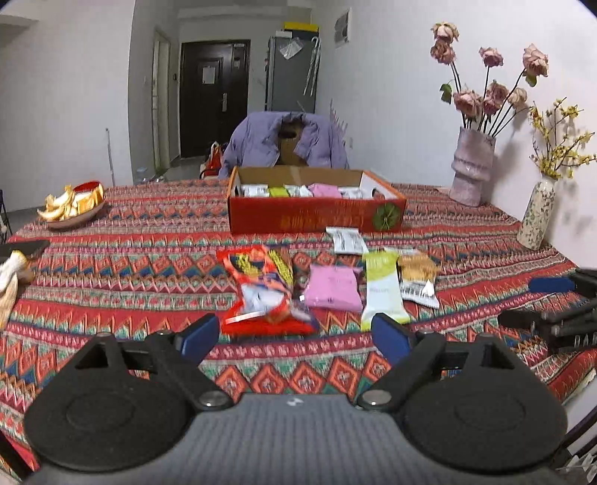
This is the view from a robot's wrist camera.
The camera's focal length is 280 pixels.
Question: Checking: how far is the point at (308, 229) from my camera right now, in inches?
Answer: 19

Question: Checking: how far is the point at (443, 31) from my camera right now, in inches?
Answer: 19

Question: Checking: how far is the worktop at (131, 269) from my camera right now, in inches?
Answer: 14

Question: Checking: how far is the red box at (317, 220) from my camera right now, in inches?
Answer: 19

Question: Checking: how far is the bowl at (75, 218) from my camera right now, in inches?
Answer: 18

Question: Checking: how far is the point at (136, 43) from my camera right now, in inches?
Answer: 74

